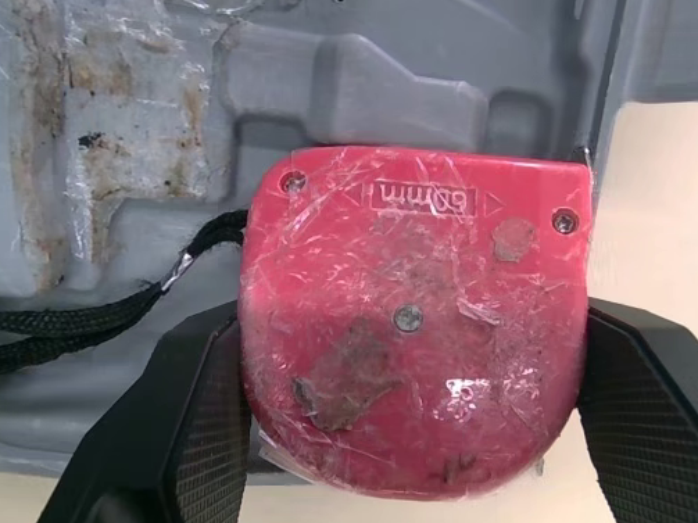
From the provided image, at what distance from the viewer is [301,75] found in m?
0.099

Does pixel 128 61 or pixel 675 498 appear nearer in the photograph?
pixel 675 498

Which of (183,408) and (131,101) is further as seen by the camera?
(131,101)

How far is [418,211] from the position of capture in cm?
9.0

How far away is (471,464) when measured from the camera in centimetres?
8.0

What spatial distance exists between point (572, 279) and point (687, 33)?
50 millimetres

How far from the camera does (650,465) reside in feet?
0.235

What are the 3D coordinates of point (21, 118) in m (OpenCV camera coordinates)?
(-0.057, -0.025, 0.095)

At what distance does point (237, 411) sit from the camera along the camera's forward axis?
0.087 meters

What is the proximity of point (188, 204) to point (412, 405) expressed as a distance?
58 mm

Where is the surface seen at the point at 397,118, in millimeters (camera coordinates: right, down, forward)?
(9, -26, 100)

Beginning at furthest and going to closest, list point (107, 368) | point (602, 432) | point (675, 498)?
point (107, 368)
point (602, 432)
point (675, 498)

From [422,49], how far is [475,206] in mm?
35

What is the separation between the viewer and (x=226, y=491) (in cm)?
8.0

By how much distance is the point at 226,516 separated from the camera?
0.080 metres

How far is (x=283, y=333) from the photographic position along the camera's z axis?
85 millimetres

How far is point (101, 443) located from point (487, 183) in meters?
0.068

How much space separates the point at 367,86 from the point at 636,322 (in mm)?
60

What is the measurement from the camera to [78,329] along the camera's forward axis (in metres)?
0.101

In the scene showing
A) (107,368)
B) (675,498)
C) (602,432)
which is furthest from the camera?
(107,368)

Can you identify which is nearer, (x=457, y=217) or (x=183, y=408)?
(x=183, y=408)

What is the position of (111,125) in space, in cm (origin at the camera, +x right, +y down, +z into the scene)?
(-4.4, -2.5, 10.1)
